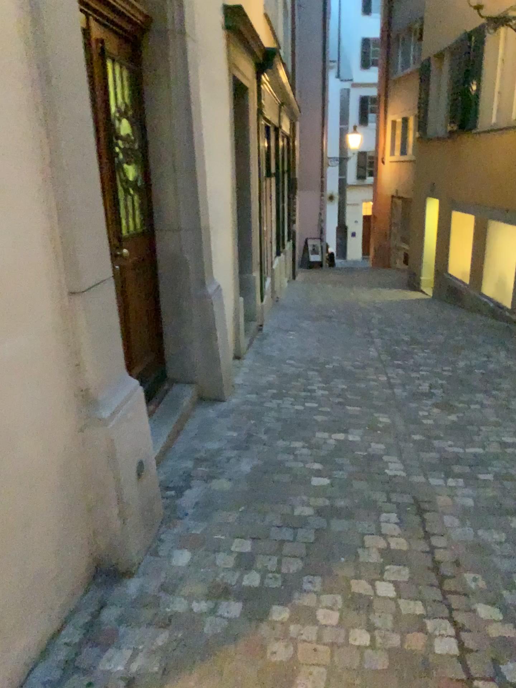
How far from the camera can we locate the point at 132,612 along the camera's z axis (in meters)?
1.95

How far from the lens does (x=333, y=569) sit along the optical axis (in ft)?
7.26

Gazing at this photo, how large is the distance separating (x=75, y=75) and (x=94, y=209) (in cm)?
44

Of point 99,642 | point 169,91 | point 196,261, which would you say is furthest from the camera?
point 196,261

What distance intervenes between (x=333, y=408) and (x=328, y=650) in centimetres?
237

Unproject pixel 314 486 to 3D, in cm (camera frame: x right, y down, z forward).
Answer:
(29, 77, 289)

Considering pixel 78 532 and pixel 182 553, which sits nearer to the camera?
pixel 78 532

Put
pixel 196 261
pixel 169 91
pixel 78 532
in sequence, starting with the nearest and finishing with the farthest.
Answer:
pixel 78 532, pixel 169 91, pixel 196 261

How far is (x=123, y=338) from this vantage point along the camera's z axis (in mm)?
3617

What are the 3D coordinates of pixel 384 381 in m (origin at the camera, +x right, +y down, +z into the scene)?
(1.08, 0.38, 4.79)

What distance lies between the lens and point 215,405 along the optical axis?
404 centimetres

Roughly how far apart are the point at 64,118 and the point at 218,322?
241cm

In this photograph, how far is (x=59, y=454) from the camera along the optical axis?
187 centimetres

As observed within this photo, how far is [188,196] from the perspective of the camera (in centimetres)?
375

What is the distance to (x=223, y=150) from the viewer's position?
4.56 m

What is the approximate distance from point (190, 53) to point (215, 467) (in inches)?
101

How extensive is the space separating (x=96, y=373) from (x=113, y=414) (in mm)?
164

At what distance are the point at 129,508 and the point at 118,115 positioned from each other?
2.35 metres

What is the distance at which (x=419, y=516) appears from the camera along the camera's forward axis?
262 cm

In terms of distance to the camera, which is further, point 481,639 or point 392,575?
point 392,575

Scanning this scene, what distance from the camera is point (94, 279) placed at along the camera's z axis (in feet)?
6.78

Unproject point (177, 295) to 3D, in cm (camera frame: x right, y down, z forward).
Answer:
(-55, -28, 388)

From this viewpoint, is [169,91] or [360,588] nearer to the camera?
[360,588]
